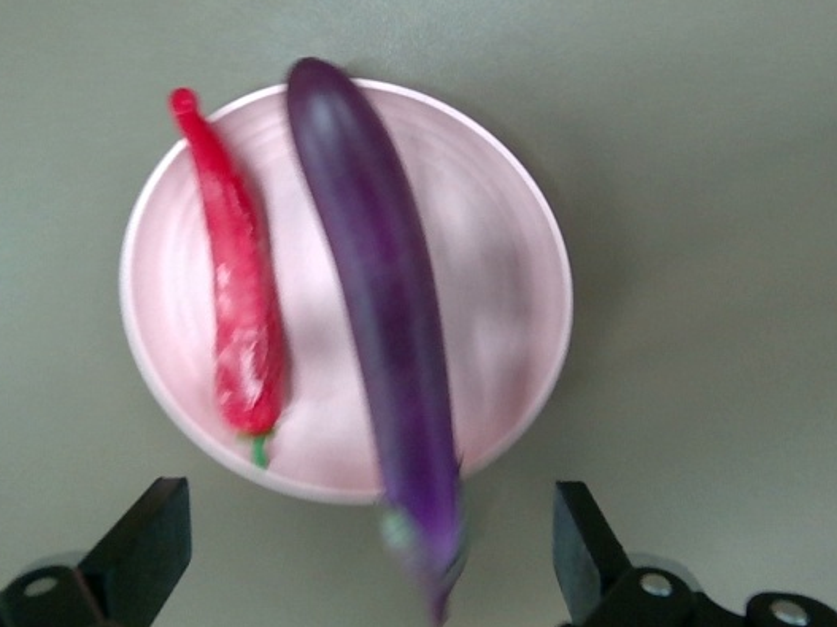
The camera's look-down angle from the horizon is 67 deg.
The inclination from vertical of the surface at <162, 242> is 59 deg.
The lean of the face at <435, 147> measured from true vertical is 61 deg.
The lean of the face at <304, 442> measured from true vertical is 64 deg.
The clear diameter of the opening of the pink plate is 188mm.
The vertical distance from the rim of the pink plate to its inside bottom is 23mm.
